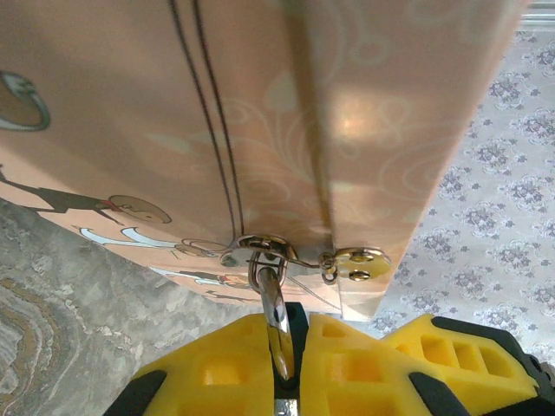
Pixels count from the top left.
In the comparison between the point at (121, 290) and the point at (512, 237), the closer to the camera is the point at (121, 290).
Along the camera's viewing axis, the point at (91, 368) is 5.6 inches out.
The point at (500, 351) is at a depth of 5.0 inches.
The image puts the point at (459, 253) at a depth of 24.6 inches.
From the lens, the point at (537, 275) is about 23.3 inches away.
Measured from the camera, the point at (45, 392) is 4.8 inches away.
